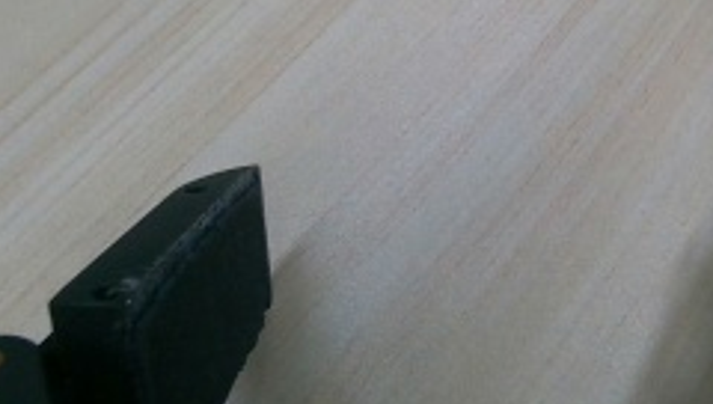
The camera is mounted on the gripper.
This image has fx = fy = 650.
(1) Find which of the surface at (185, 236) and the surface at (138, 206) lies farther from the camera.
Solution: The surface at (138, 206), by depth.
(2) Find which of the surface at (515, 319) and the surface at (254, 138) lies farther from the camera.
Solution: The surface at (254, 138), by depth.
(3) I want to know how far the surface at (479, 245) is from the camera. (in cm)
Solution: The camera is 10.8 cm from the surface at (479, 245).
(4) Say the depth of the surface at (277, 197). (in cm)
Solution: It's about 11.7 cm away.
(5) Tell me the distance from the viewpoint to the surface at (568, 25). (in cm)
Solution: About 12.4 cm from the camera.
